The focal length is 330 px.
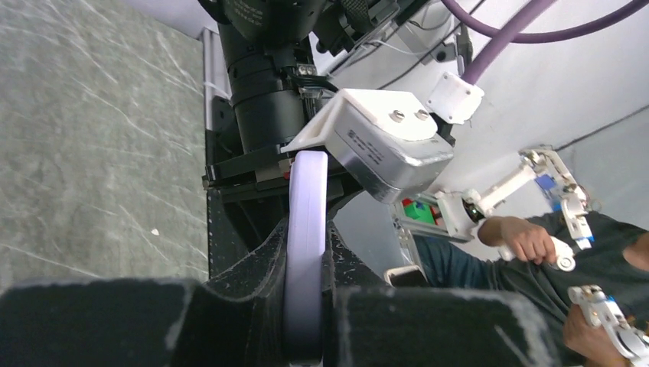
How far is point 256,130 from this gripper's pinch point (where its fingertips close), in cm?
7.6

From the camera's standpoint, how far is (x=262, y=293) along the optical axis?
0.07 meters

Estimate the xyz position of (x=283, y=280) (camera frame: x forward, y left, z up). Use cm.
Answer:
(9.4, 1.1, -2.7)

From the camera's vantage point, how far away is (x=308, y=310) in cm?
9.7

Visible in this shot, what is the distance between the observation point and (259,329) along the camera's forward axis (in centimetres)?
6.2

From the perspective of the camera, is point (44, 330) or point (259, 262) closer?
point (44, 330)

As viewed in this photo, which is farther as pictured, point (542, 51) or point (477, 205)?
point (542, 51)

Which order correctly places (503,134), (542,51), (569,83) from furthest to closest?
(503,134) → (569,83) → (542,51)

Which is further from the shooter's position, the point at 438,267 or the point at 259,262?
the point at 438,267

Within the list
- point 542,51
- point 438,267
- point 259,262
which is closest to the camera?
point 259,262

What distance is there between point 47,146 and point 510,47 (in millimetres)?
1381

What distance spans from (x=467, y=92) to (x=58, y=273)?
1.374 feet

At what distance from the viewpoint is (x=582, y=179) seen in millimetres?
2156

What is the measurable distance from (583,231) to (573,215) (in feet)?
0.12

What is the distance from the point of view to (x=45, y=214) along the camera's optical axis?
1.182ft

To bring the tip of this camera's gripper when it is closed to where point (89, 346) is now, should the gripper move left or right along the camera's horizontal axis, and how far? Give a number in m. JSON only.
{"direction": "left", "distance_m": 0.016}

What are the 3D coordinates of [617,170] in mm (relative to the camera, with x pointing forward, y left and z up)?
(2030, -1824, 91)

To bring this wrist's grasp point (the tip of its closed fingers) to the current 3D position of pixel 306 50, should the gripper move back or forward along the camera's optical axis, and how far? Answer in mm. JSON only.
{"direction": "forward", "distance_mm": 55}

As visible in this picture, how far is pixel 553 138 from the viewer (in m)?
2.07

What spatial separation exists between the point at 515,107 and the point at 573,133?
815 millimetres

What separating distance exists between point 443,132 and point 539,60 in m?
1.50

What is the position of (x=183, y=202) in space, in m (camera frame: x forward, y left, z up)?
(0.481, 0.205, -0.025)

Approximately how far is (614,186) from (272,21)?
261.7 centimetres

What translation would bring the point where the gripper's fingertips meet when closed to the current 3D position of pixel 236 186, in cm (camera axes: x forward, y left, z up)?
(6.5, 5.1, 1.7)

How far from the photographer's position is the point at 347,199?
0.21m

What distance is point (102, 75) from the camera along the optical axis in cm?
48.6

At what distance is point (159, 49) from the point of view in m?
0.59
